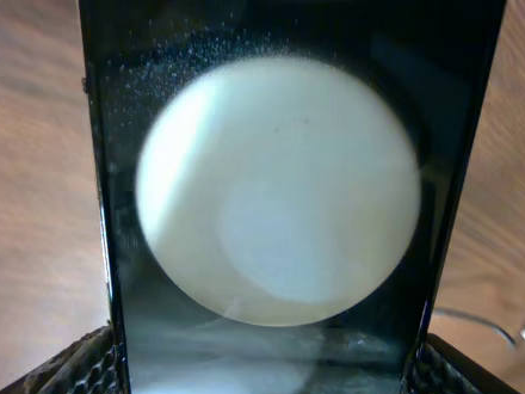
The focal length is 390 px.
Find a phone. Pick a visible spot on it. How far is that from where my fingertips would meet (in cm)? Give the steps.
Where the fingertips would meet: pixel (268, 353), depth: about 9.5 cm
Phone: pixel (226, 364), depth: about 9.3 cm
Forward = object depth - fingertip depth = 9.3 - 9.5 = -0.2 cm
Right of the fingertips: about -1.0 cm
Down from the fingertips: about 0.2 cm
Total distance = sqrt(forward^2 + right^2 + down^2) = sqrt((-0.2)^2 + (-1.0)^2 + 0.2^2) = 1.0 cm
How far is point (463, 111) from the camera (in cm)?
7.2
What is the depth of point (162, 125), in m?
0.071
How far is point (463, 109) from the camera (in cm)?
7.2
